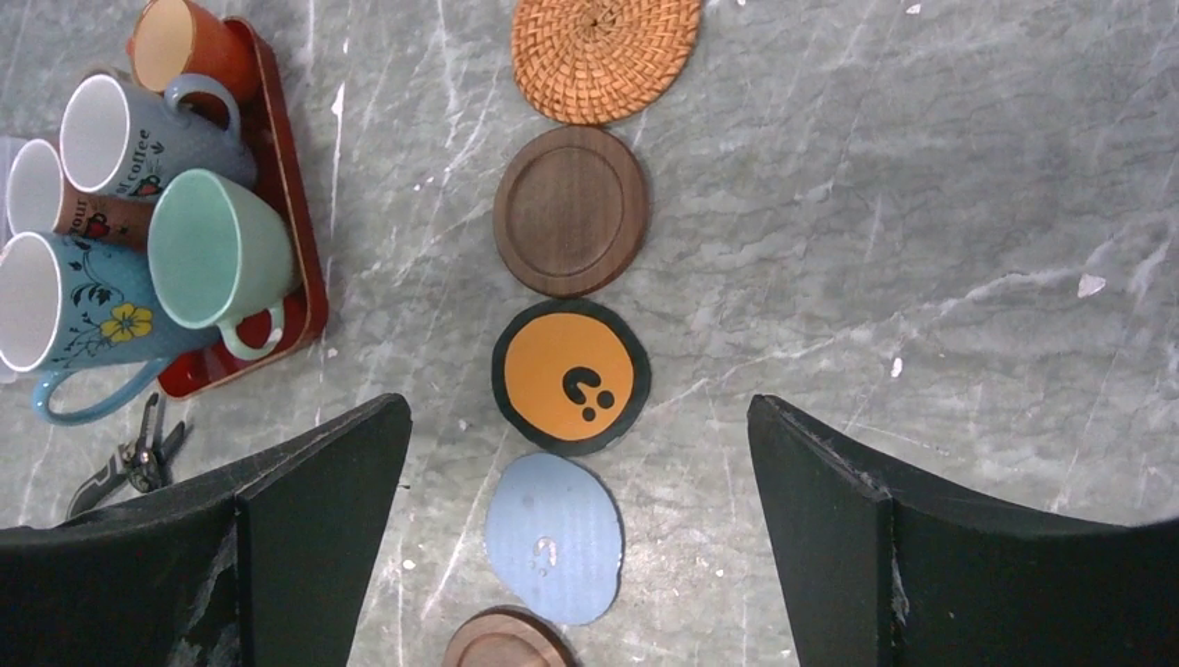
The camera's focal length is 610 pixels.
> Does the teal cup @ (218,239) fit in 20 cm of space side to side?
Yes
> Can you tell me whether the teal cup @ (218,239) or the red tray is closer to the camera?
The teal cup is closer to the camera.
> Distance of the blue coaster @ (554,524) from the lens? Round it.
Roughly 32 cm from the viewpoint.
